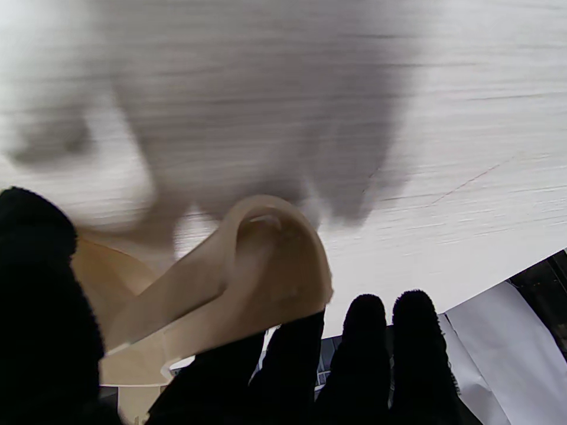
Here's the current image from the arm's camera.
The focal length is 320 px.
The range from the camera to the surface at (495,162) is 13.9 centimeters.
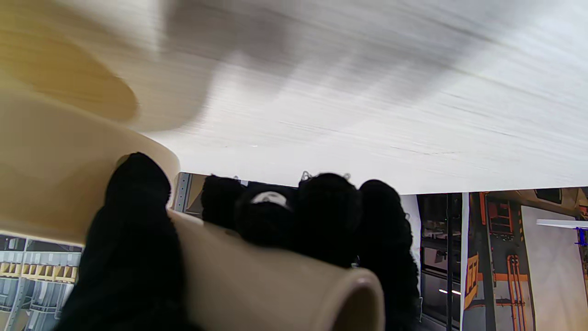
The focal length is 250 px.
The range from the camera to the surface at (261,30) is 9.2 centimeters.
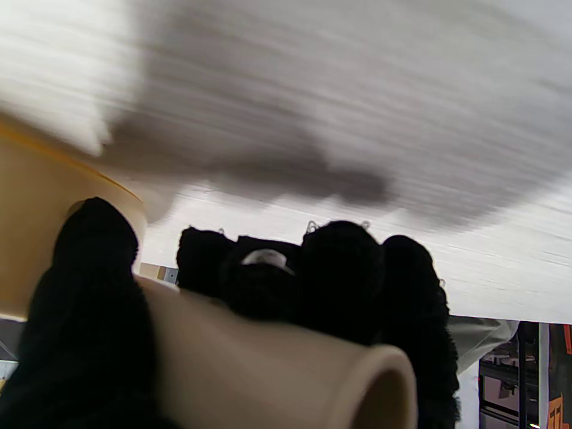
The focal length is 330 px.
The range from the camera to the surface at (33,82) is 7.0 centimeters.
